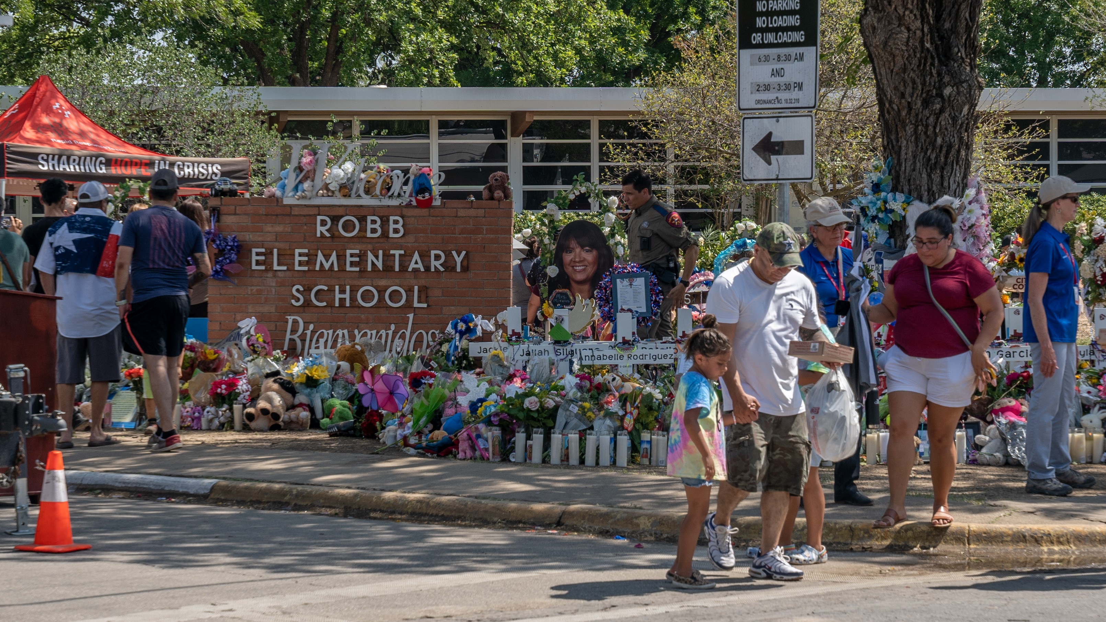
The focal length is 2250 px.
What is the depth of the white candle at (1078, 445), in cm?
1682.8
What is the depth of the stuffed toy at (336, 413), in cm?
2007.8
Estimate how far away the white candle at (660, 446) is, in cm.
1662.5
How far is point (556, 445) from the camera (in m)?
16.641
